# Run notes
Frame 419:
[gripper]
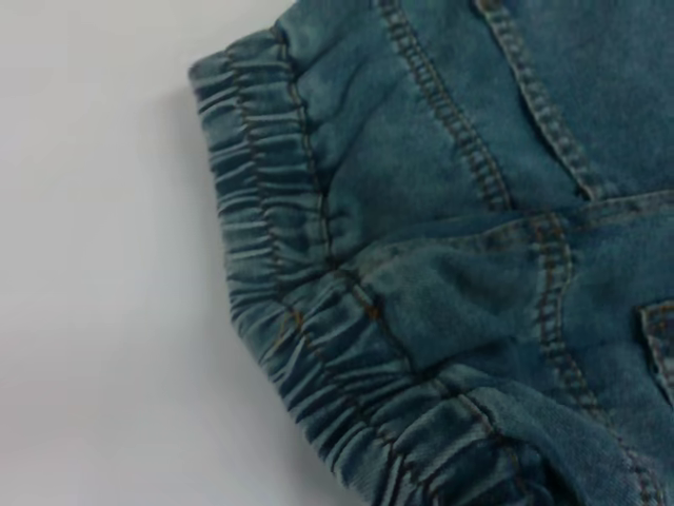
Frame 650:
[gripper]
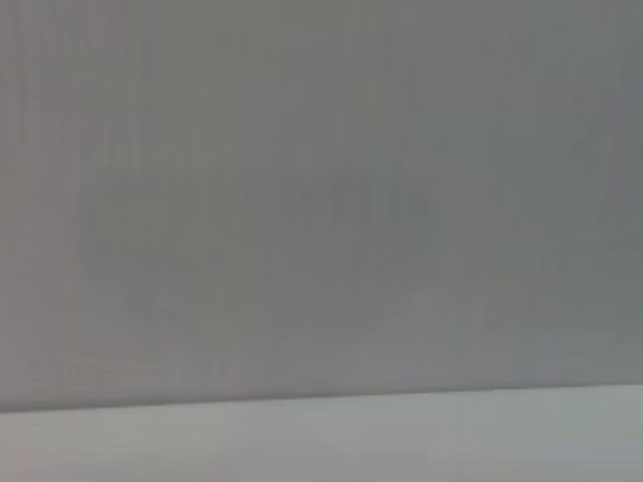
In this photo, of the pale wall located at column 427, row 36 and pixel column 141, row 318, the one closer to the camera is the pale wall located at column 427, row 36.
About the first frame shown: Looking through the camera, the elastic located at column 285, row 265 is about 25 cm away.
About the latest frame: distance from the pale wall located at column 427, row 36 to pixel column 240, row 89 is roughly 5 cm
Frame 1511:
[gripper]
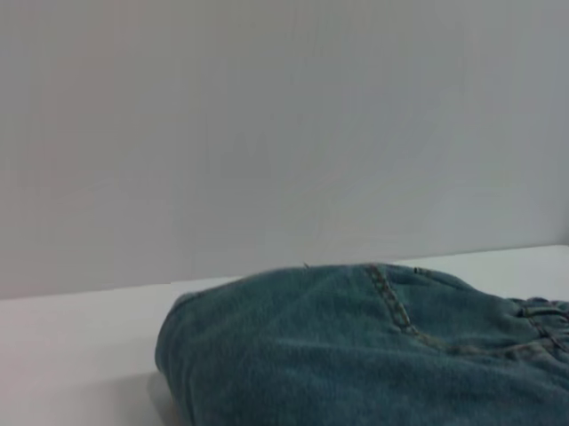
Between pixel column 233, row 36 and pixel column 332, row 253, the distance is 23 cm.
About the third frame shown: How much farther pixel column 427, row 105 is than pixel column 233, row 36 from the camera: 12 cm.
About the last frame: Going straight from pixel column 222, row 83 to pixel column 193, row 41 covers 4 cm.
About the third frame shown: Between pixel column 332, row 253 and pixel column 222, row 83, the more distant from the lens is pixel column 332, row 253.
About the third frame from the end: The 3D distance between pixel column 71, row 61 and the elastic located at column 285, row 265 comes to 15 cm.
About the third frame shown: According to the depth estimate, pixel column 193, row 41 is 39 cm from the camera.
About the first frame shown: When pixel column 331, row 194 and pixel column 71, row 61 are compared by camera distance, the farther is pixel column 71, row 61.
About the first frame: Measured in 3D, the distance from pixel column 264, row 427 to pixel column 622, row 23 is 23 cm.
